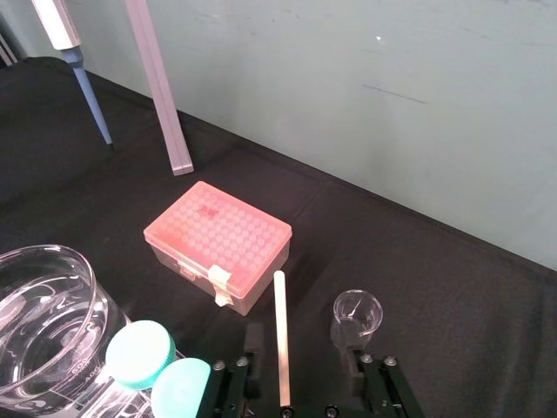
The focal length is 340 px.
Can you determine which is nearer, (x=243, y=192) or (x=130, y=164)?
(x=243, y=192)

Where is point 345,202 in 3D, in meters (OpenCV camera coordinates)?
(0.078, -0.015, 0.417)

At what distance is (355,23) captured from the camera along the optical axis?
0.573m

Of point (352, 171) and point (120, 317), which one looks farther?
point (352, 171)

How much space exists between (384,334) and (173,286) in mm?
209

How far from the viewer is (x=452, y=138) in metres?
0.615

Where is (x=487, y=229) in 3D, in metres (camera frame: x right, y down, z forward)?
(0.423, 0.031, 0.700)

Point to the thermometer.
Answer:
(280, 340)

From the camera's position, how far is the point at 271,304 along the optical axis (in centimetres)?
33.2

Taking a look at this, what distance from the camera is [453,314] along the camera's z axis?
327mm

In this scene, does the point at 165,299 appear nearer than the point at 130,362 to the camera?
No

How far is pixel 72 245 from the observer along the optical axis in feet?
1.227

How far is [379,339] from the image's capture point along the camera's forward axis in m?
0.312

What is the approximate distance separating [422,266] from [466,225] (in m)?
0.440

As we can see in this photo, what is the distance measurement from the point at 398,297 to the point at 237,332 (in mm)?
160

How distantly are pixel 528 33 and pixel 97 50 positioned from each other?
111.3cm

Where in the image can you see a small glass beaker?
[357,315]

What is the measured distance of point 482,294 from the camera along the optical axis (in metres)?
0.340

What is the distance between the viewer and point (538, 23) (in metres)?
0.447
